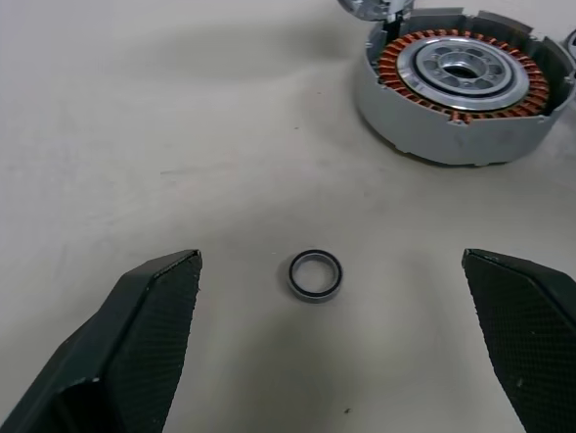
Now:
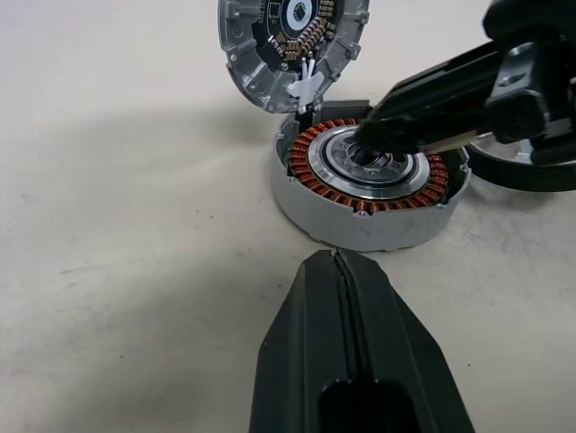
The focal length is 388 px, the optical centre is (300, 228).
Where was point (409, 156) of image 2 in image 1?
[507, 68]
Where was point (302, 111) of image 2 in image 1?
[391, 19]
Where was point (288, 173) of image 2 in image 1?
[379, 82]
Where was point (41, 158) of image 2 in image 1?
[132, 70]
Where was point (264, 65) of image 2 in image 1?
out of view
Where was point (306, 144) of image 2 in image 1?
[394, 55]
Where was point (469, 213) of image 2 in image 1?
[566, 134]
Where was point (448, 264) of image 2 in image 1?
[540, 183]
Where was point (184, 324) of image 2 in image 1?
[276, 223]
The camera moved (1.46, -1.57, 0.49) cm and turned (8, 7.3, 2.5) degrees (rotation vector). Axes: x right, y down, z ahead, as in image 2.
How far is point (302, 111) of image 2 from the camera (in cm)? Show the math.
Match in image 1: (391, 19)
Lens distortion: small
Without the rotation = (391, 19) rotated by (-8, -7.3, -2.5) degrees = (329, 85)
Shift in x = 329 - 302 = 27 px
Pixels from centre = 329 - 300 = 29 px
Depth = (focal length × move right - pixels from centre × move ahead) / shift = (388 × 1.46 - 29 × 0.49) / 27 = (566.48 - 14.21) / 27 = 552.27 / 27 = 20.5 cm
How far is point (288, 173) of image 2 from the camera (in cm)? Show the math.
Match in image 1: (379, 82)
Lens distortion: small
Without the rotation = (379, 82) rotated by (-8, -7.3, -2.5) degrees = (321, 141)
Shift in x = 321 - 288 = 33 px
Pixels from centre = 321 - 300 = 21 px
Depth = (focal length × move right - pixels from centre × move ahead) / shift = (388 × 1.46 - 21 × 0.49) / 33 = (566.48 - 10.29) / 33 = 556.19 / 33 = 16.9 cm
